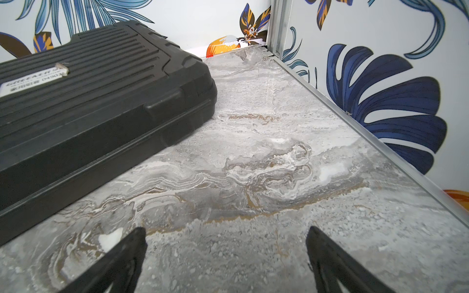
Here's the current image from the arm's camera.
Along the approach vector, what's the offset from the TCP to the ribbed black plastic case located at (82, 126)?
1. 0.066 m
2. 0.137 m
1
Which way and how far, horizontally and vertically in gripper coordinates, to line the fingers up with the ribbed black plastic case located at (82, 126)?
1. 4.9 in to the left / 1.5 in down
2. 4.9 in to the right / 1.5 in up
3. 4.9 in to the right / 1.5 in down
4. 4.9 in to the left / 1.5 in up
4
